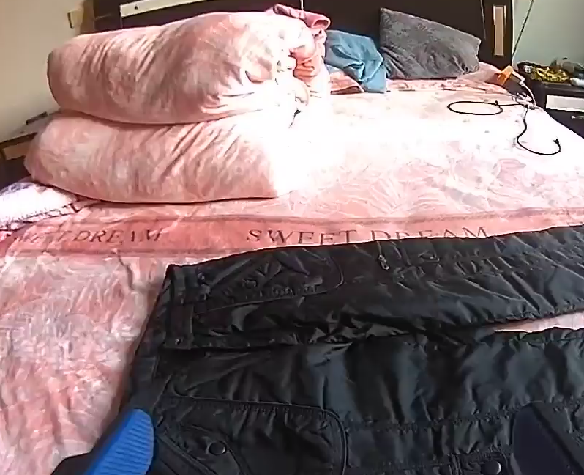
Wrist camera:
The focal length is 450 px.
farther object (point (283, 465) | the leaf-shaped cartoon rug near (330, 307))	no leaf-shaped cartoon rug visible
